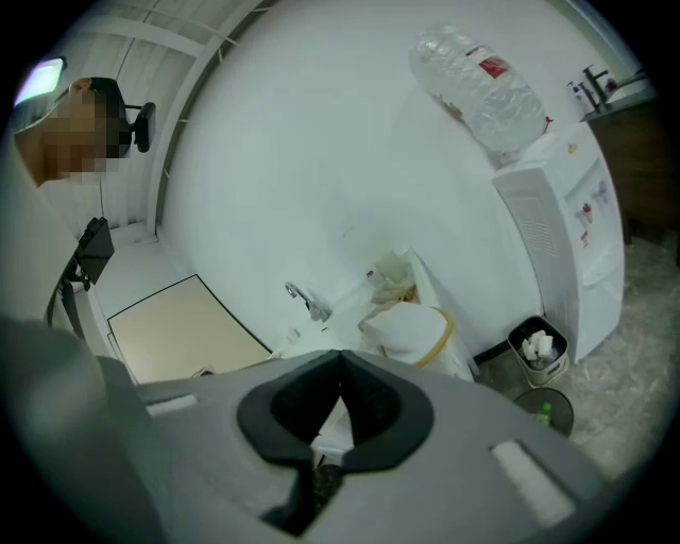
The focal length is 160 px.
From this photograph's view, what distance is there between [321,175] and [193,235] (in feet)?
3.866

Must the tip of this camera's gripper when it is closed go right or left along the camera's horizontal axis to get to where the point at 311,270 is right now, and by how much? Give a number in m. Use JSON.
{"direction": "left", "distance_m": 0.135}

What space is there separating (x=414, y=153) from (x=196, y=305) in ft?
5.474

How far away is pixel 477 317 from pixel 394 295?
53.9 cm

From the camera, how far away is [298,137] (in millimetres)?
558

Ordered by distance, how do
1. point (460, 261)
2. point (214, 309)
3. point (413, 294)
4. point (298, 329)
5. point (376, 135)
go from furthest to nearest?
point (214, 309) > point (298, 329) > point (460, 261) > point (376, 135) > point (413, 294)

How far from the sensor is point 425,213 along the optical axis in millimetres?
528

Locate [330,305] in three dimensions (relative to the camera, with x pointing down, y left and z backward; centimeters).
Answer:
(17.3, 5.3, -79.2)

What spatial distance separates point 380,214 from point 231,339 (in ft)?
4.364

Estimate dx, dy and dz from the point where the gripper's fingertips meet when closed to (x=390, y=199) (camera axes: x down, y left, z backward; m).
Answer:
(-0.318, -0.187, -0.443)

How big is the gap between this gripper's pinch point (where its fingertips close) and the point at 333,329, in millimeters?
623

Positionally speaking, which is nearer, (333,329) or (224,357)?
(333,329)

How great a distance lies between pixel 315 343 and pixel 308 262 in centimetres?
39.8

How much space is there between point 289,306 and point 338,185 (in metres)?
0.686

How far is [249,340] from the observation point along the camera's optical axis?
3.699 ft

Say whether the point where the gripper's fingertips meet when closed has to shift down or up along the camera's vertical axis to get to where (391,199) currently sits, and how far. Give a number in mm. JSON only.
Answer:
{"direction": "up", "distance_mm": 318}

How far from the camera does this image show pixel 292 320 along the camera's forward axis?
92.2 centimetres

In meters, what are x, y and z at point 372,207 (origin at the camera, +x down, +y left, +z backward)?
(-0.241, -0.117, -0.581)

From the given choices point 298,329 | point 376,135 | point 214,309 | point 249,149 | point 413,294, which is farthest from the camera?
point 214,309

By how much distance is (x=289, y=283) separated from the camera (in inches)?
26.73

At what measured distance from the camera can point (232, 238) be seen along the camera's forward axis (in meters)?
0.862

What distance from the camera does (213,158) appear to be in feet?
2.376

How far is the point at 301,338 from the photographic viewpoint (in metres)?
0.883

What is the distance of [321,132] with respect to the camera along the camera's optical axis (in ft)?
1.727

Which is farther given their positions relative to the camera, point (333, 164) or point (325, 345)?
point (325, 345)

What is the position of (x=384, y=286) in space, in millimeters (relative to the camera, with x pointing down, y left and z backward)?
(54, -150, -552)
